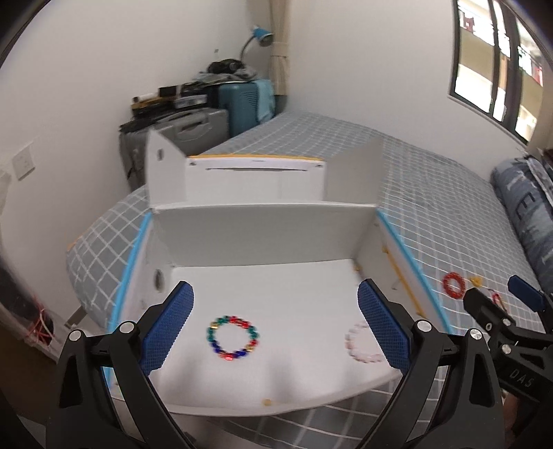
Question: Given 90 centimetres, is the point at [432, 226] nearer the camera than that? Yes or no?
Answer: yes

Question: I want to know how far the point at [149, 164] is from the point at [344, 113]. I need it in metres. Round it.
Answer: Approximately 1.16 metres.

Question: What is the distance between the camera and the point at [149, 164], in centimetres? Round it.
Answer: The point at [149, 164] sits about 25 centimetres away.

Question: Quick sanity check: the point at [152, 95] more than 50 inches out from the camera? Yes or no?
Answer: no

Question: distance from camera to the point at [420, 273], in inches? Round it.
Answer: Looks like 8 inches.

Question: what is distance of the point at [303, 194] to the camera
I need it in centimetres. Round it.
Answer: Roughly 51 centimetres from the viewpoint.

